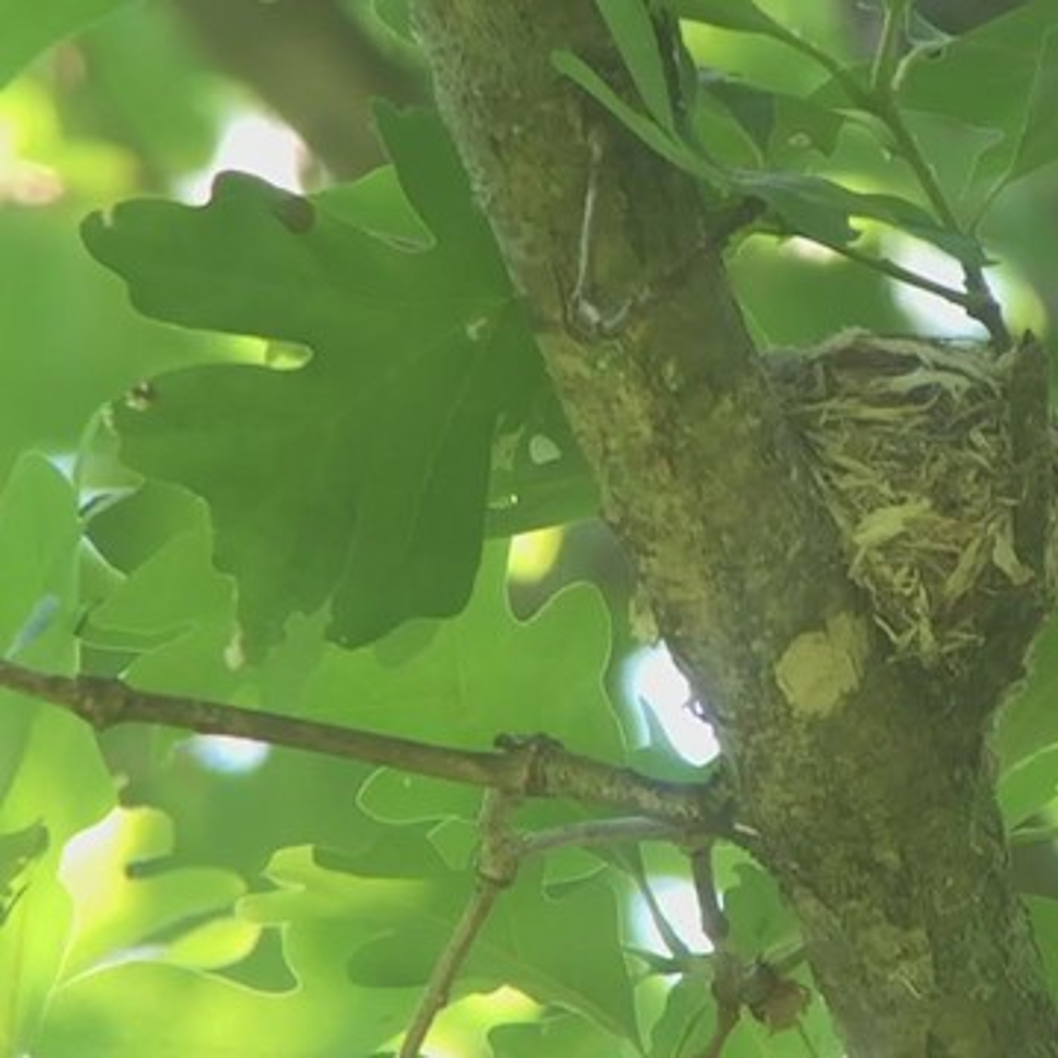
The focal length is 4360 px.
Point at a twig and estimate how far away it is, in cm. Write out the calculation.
Location: (918, 166)
Opposite edges: (794, 33), (1009, 348)
Apparent span = √((1009 - 794)² + (348 - 33)²) = 381 px
Physical span ≈ 7.8 cm
Depth = focal length × physical span / apparent span = 4360 × 7.8 / 381 = 89.3 cm
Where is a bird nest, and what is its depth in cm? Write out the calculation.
Location: (941, 483)
Opposite edges: (856, 333), (1030, 636)
Apparent span = √((1030 - 856)² + (636 - 333)²) = 349 px
Physical span ≈ 7.5 cm
Depth = focal length × physical span / apparent span = 4360 × 7.5 / 349 = 93.7 cm
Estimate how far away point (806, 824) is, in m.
0.92
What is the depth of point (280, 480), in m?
0.93
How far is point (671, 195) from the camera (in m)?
0.88
